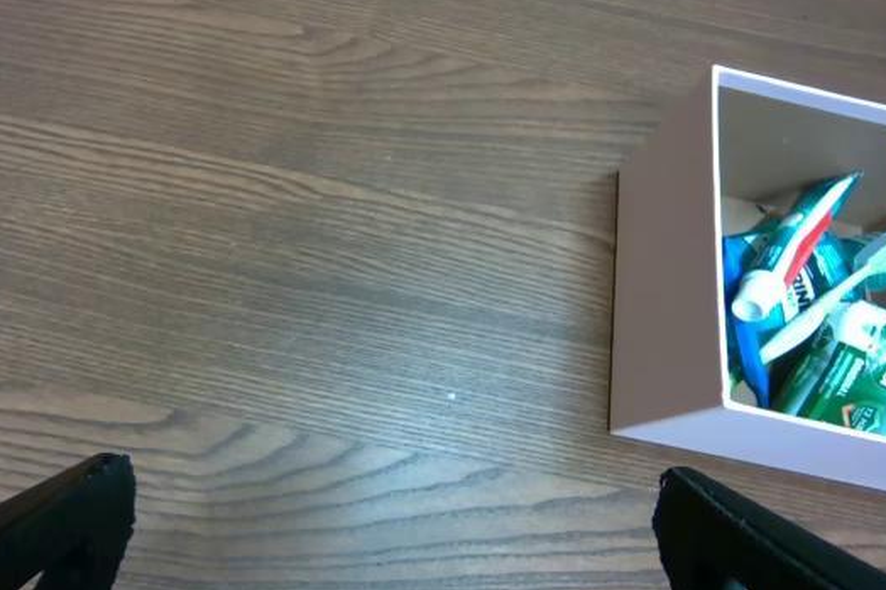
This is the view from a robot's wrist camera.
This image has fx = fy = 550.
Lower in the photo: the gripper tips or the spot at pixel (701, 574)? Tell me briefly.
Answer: The spot at pixel (701, 574) is lower in the photo.
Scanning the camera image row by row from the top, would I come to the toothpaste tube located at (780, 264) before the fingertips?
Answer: Yes.
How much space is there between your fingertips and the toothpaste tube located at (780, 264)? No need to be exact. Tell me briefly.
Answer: Something like 29 centimetres.
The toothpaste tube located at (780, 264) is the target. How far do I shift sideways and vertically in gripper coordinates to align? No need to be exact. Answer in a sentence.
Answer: It's 21 centimetres right and 4 centimetres down.
